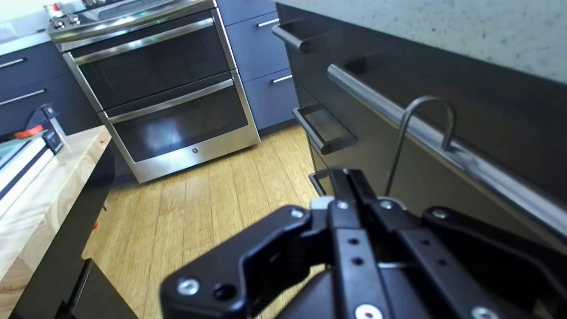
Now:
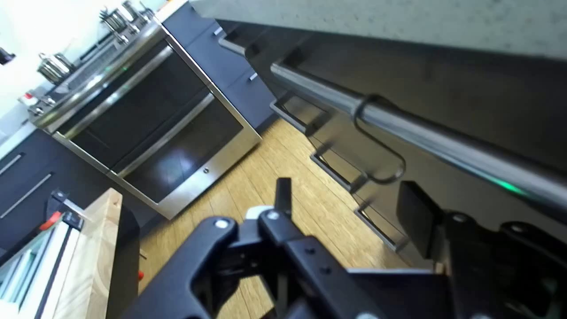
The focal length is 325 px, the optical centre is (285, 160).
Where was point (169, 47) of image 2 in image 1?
[211, 19]
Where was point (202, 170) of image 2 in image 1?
[191, 148]
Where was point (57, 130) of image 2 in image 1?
[70, 51]
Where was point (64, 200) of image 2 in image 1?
[52, 118]
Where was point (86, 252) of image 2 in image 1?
[52, 178]
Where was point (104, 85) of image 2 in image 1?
[132, 28]
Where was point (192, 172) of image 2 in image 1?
[181, 146]
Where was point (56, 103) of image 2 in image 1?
[80, 24]
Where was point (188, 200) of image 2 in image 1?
[166, 172]
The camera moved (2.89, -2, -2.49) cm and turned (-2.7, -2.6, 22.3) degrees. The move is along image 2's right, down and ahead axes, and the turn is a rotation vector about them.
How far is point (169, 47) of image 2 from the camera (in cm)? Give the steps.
Match in image 1: (211, 19)
Lens distortion: small
Corrected for the turn = (211, 19) rotated by (2.7, 2.6, -22.3) degrees = (174, 39)
Disparity in y = 39 - 47 = -8 px, too small to triangulate
Depth ~ 154.5 cm
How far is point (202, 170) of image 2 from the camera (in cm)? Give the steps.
Match in image 1: (191, 148)
Lens distortion: small
Corrected for the turn = (191, 148) rotated by (2.7, 2.6, -22.3) degrees = (206, 167)
Disparity in x = 206 - 202 = 4 px, too small to triangulate
Depth ~ 182.5 cm
